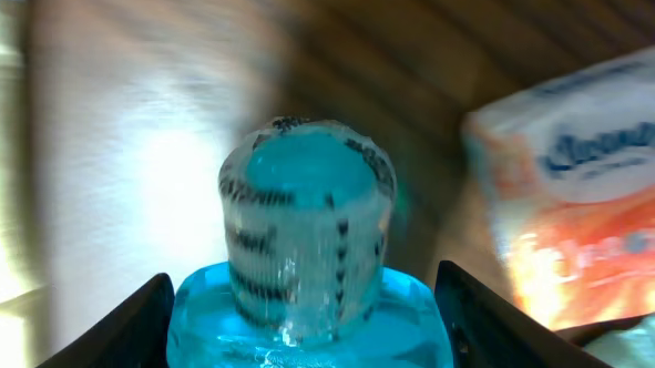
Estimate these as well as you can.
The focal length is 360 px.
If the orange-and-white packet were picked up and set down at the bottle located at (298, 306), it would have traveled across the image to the left.
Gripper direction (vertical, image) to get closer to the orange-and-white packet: up.
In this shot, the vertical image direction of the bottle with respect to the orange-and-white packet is down.
